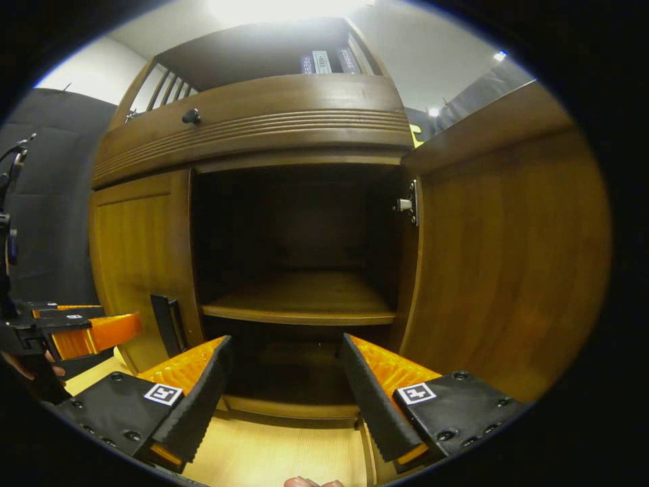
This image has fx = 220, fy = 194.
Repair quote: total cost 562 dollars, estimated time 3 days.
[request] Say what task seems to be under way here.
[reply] Someone seems to be using hand-held grippers to open or close a cabinet.
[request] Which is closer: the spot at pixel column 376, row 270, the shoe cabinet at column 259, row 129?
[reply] the shoe cabinet at column 259, row 129
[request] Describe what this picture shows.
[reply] A fisheye view shows a brown wooden piece of furniture with shelves inside, with black and orange gripper jaws in the foreground and another gripper at the left.
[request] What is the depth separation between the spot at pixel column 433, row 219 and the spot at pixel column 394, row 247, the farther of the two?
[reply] approx. 11.3 cm
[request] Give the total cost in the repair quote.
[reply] The total cost is 562 dollars.
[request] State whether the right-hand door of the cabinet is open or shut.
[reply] The right-hand door is open.
